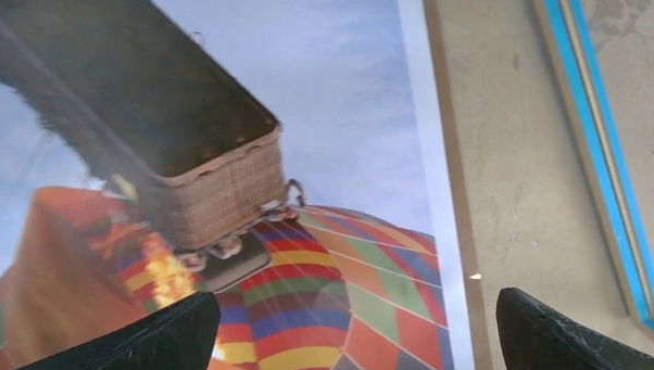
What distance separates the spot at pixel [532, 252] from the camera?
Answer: Its depth is about 34.1 cm.
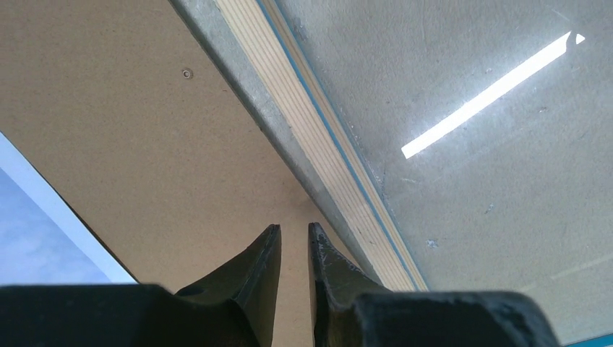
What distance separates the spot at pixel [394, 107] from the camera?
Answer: Its depth is about 15.0 cm.
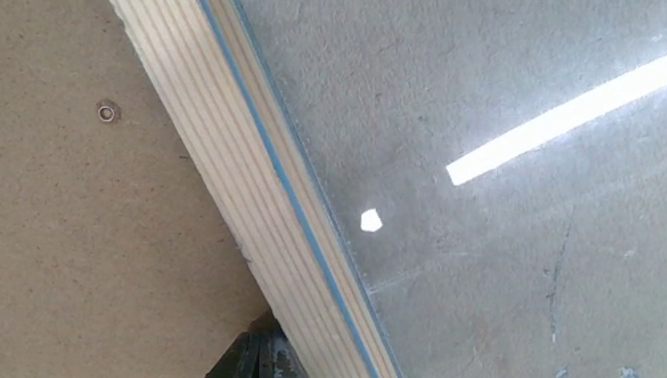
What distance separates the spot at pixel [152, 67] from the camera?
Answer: Its depth is about 10.6 cm.
